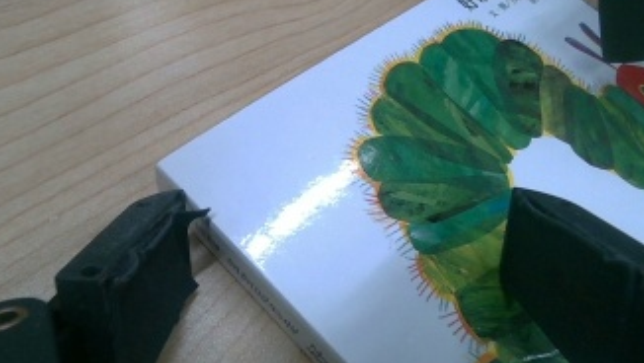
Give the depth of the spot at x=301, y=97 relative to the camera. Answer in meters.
0.113 meters.

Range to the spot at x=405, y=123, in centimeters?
12.4 centimeters.

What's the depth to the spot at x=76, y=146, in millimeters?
113 millimeters.

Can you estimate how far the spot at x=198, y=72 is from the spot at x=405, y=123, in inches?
2.7 inches.

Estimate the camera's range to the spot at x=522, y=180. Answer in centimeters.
11.2 centimeters.

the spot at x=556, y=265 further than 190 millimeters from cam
No.

